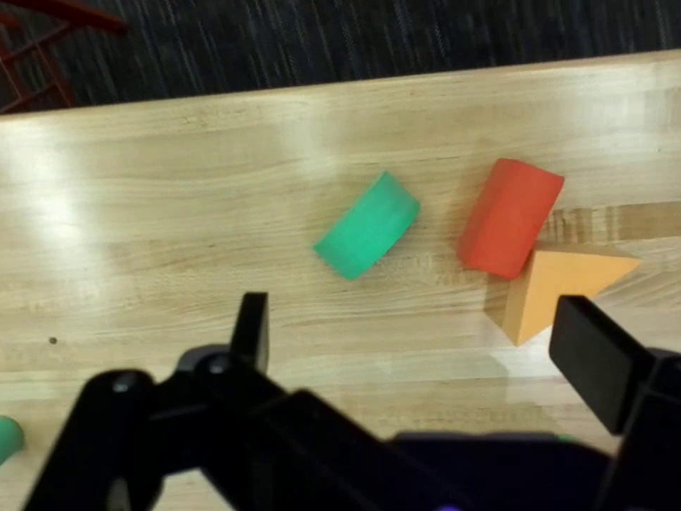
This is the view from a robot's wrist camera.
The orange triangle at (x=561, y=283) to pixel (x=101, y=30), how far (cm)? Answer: roughly 132.6 cm
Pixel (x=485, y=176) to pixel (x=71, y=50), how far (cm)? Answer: roughly 129.6 cm
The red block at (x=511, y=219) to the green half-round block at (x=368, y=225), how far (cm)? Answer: roughly 9.5 cm
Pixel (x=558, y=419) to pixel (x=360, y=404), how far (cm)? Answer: roughly 16.0 cm
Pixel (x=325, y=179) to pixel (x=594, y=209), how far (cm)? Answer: roughly 19.8 cm
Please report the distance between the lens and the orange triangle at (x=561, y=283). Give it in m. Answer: roughly 0.365 m
